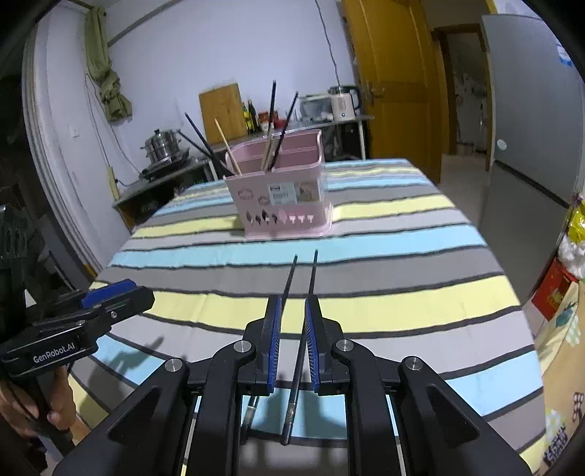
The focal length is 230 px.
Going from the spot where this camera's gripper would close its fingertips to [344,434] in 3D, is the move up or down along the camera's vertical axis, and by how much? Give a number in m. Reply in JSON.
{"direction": "down", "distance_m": 0.108}

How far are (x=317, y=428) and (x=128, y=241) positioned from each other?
1.915ft

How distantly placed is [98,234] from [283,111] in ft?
5.173

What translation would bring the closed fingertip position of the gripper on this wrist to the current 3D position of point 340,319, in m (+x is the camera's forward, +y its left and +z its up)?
(0.084, -0.049, -0.037)

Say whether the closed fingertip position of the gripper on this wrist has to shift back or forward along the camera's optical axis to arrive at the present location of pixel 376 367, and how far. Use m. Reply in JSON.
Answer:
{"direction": "back", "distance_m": 0.064}

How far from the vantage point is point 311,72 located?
1.391 m

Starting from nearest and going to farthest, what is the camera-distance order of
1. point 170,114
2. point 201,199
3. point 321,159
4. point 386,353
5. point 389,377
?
point 389,377
point 386,353
point 321,159
point 201,199
point 170,114

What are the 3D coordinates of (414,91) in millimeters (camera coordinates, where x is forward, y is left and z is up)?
(1276, -979, 1227)

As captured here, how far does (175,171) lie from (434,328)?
1436 mm

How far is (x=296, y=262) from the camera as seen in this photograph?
0.295 metres

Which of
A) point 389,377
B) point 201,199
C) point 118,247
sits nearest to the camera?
point 389,377

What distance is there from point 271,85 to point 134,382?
6.068 feet

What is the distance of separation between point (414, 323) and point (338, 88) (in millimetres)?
1452

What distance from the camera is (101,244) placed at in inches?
39.98

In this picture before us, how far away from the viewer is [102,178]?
1038mm

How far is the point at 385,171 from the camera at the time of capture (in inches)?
19.34

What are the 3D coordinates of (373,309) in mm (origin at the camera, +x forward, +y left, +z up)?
(212, -84, -64)

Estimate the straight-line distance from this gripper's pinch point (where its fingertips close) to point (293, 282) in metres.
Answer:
0.140

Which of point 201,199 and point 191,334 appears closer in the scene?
point 191,334

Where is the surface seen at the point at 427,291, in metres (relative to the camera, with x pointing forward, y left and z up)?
(0.207, -0.147, -0.049)

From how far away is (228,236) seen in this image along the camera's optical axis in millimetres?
387

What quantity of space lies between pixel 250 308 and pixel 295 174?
0.178 meters

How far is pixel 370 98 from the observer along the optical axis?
1.279 m

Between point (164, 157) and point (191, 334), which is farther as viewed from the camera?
point (164, 157)

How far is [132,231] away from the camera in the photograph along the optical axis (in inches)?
51.73

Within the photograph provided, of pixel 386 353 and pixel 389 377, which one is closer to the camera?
pixel 389 377

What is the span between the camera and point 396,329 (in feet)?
0.612
